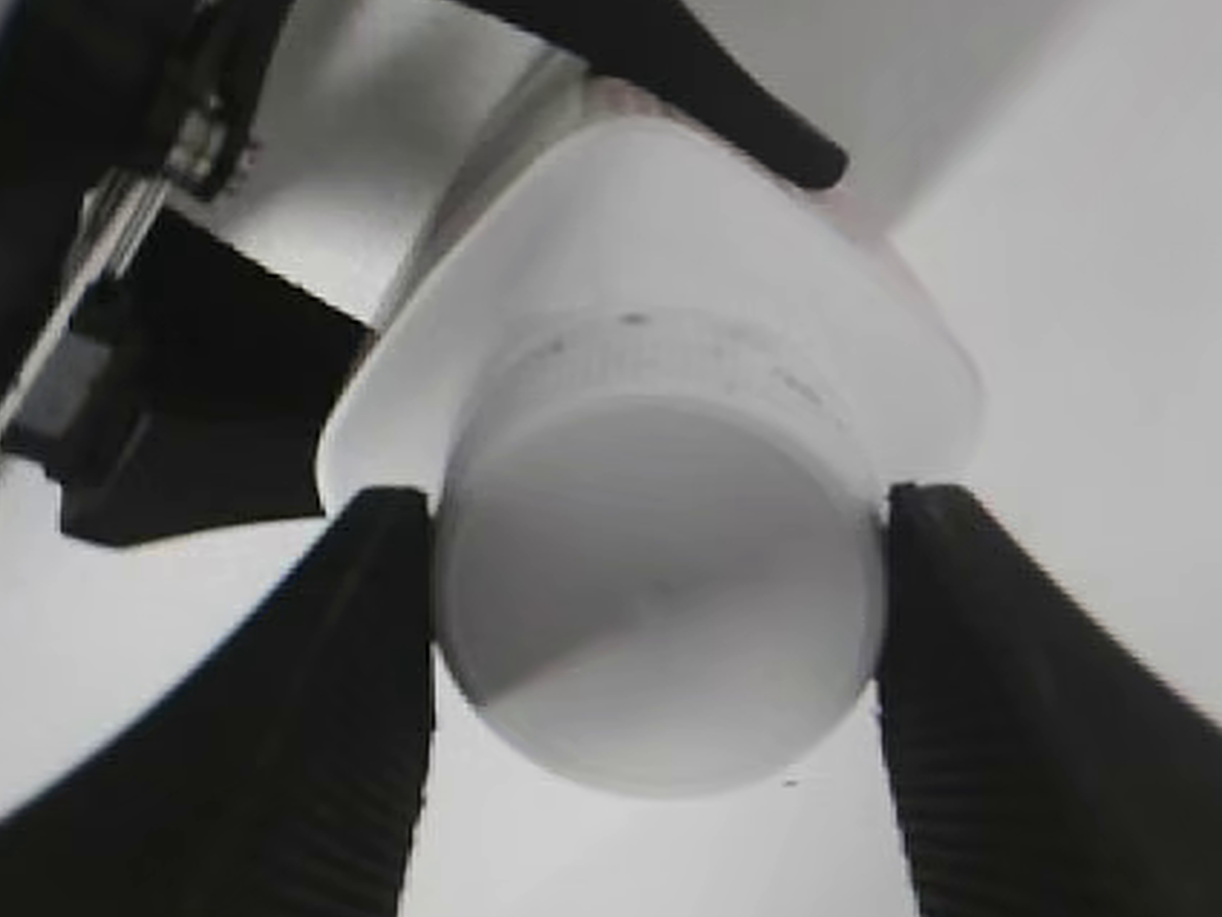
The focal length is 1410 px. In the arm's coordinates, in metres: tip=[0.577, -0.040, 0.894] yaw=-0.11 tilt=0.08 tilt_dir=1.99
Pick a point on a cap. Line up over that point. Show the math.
Cap: at (655, 624)
Going straight down, the gripper lands at: (664, 593)
Offset right in the image ≈ 0.000 m
Offset up in the image ≈ 0.003 m
Image right, in the arm's axes = (cos(yaw), sin(yaw)) = (cos(-0.11), sin(-0.11)) = (0.994, -0.110)
Image up, in the arm's axes = (-sin(yaw), cos(yaw)) = (0.110, 0.994)
Move = offset right * image right + offset up * image up = 0.000 * (0.994, -0.110) + 0.003 * (0.110, 0.994) = (0.000, 0.003) m
Target = tip + move = (0.577, -0.040) + (0.000, 0.003) = (0.577, -0.037) m
Length of the move = sqrt(0.000^2 + 0.003^2) = 0.003 m
Already lined up (within 0.02 m)? 0.003 < 0.02, so yes
